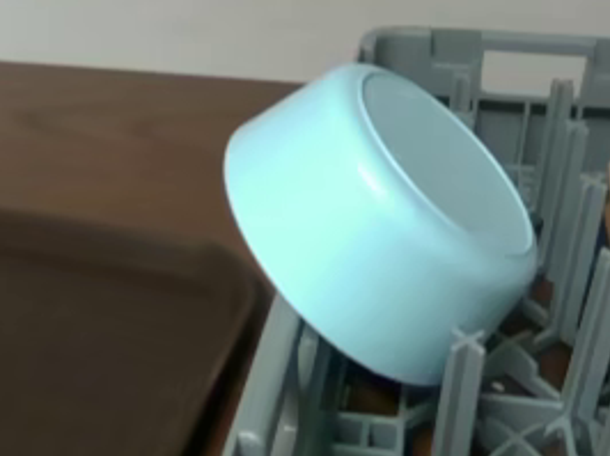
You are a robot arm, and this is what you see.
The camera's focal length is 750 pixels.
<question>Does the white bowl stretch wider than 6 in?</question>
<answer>No.</answer>
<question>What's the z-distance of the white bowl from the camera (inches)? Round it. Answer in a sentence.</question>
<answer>That's 9 in.</answer>
